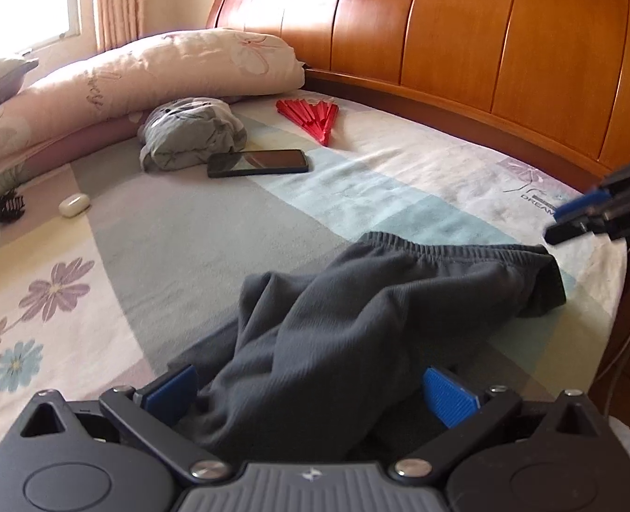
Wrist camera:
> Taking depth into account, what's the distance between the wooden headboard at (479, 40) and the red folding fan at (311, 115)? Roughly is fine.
Around 17 in.
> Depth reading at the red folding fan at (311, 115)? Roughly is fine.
Roughly 28 in from the viewpoint.
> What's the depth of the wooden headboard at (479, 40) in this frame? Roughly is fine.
23 in or so.
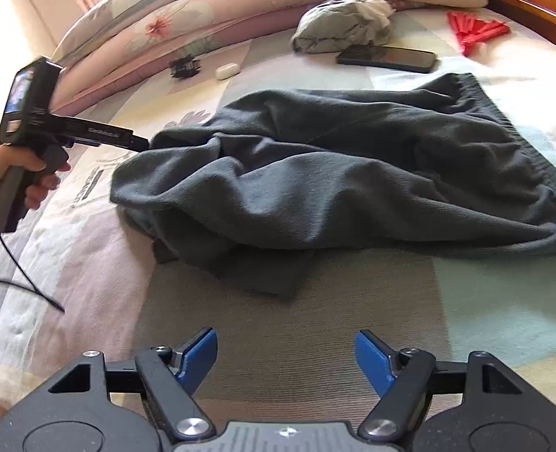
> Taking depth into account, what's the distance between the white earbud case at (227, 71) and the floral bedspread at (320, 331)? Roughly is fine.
Around 22 in.
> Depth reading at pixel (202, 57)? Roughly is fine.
Roughly 31 in from the viewpoint.
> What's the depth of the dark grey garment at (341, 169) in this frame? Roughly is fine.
9 in or so.
